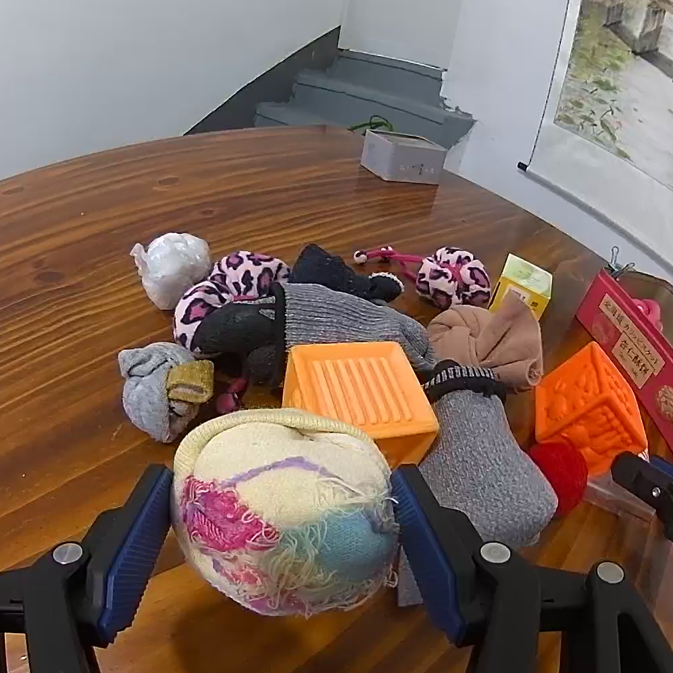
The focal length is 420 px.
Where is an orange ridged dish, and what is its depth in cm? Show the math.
Position in the image: (357, 389)
Edge pixels: (291, 348), (438, 428)
Apparent size = √((438 − 291)² + (428 − 348)²) = 167 px
True size ≈ 7.2 cm
Depth = focal length × true size / apparent size = 420 × 7.2 / 167 = 18.1 cm
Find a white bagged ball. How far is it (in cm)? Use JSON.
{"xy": [173, 266], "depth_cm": 26.1}
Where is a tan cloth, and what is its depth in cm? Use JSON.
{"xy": [492, 332], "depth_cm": 20.0}
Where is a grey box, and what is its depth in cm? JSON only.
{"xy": [404, 157], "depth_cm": 51.9}
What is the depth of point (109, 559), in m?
0.070
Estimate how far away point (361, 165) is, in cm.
57.7
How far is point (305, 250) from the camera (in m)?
0.257
